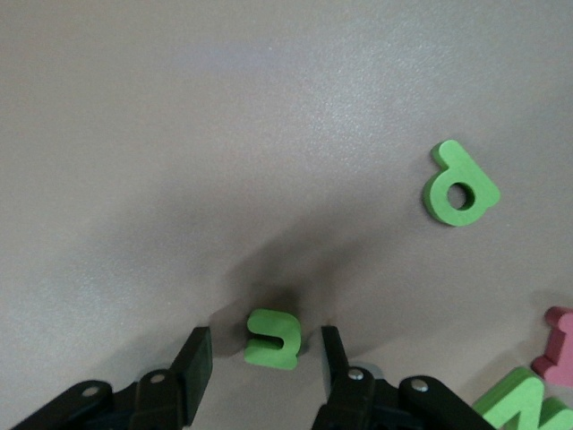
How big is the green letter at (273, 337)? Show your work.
Actual size ≈ 2.5 cm
Edge pixels: (269, 366), (277, 311)
Apparent size = sqrt((277 - 269)^2 + (366 - 311)^2) = 56 px
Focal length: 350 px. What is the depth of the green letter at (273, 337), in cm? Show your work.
Distance from the camera = focal length * actual size / apparent size = 350 * 2.5 / 56 = 15.6 cm
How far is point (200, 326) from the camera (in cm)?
15.8
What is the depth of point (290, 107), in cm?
14.3
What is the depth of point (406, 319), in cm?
15.2
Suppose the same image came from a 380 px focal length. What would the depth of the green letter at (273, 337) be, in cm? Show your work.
Distance from the camera = focal length * actual size / apparent size = 380 * 2.5 / 56 = 17.0 cm
